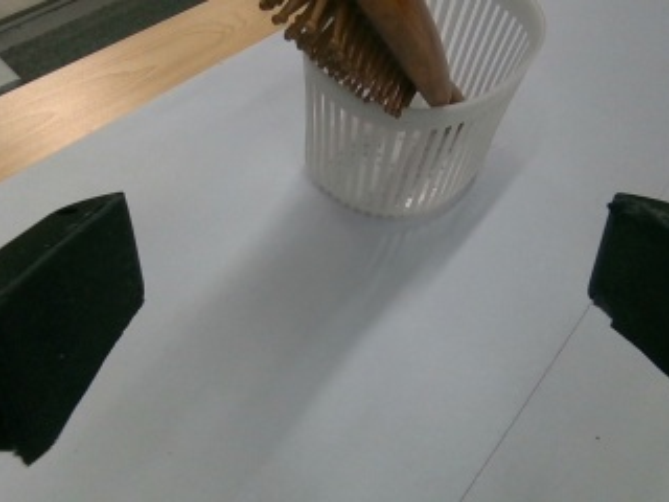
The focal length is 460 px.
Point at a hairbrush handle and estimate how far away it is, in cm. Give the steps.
Pixel: (421, 53)
Endpoints: (398, 58), (435, 32)
Apparent span = √((435 - 398)² + (58 - 32)²) = 45 px
Physical span ≈ 1.6 cm
Distance from the camera = focal length · physical span / apparent span = 460 · 1.6 / 45 = 16.4 cm
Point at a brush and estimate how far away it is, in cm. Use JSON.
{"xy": [368, 38], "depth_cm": 15.5}
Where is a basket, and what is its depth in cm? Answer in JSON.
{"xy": [394, 164], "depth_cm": 23.4}
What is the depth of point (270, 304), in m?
0.241
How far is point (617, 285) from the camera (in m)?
0.083
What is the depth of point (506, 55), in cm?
25.8
